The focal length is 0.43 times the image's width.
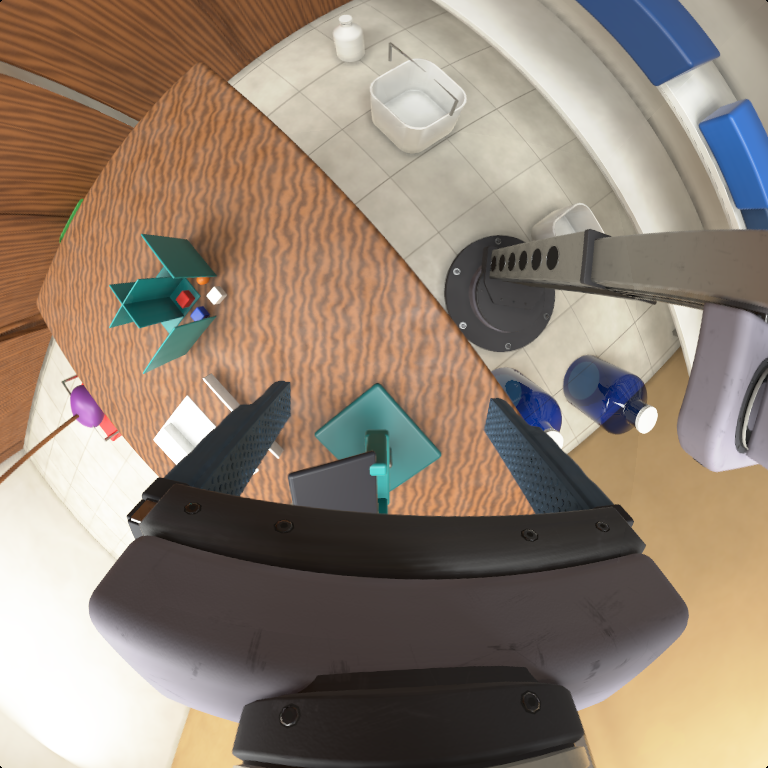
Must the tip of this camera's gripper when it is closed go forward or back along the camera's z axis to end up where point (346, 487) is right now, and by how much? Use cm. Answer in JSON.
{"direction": "forward", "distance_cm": 16.6}

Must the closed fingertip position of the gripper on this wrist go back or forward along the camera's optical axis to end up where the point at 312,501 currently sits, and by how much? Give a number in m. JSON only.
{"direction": "forward", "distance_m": 0.147}

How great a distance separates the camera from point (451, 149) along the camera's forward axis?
1066 mm

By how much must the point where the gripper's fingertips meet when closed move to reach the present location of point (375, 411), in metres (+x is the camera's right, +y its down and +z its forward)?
(-0.018, 0.030, 0.326)

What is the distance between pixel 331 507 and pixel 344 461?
0.063m

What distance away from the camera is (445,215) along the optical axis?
1.159 m

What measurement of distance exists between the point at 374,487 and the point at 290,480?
0.111m

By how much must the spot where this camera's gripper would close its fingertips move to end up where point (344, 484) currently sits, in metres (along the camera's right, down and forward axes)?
(-0.051, 0.104, 0.163)

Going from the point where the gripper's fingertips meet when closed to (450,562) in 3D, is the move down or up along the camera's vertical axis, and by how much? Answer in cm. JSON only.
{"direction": "down", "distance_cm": 2.3}

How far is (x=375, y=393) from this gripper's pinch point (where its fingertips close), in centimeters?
31.6

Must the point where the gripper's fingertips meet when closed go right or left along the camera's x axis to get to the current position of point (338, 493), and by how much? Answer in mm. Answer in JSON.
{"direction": "left", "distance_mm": 58}

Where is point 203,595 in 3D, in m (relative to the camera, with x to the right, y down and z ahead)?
(-0.032, 0.038, 0.044)

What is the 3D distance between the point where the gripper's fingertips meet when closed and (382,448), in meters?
0.223

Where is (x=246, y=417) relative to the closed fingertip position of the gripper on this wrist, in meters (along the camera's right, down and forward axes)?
(-0.068, 0.001, -0.065)

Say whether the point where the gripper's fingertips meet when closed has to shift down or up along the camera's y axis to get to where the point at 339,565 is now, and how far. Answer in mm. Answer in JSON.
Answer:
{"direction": "down", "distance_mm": 21}

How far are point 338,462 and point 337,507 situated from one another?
2.46 inches

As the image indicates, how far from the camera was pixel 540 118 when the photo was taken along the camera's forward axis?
992 mm

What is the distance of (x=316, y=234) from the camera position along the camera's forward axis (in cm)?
45.9

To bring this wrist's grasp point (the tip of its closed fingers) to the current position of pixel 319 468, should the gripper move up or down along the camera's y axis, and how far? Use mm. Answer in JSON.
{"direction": "down", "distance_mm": 79}

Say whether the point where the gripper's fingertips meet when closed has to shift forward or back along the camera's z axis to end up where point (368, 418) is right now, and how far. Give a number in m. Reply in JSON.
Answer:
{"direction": "forward", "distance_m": 0.329}
